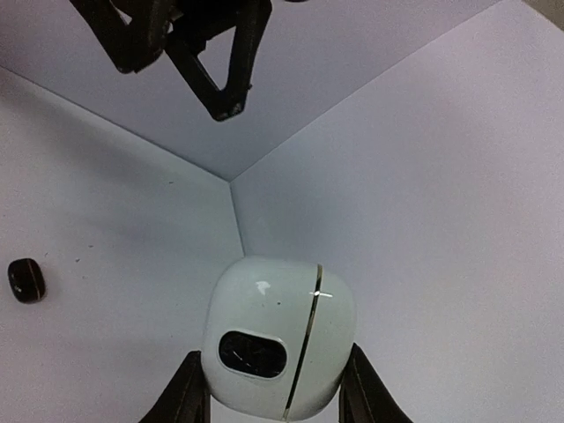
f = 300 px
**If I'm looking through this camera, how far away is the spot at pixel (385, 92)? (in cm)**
60.8

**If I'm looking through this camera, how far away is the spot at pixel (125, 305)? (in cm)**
38.8

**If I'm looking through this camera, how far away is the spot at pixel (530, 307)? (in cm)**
33.3

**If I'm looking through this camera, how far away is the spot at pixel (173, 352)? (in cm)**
40.8

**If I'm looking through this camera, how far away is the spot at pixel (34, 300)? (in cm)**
26.9

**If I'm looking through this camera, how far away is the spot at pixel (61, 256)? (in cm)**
33.9

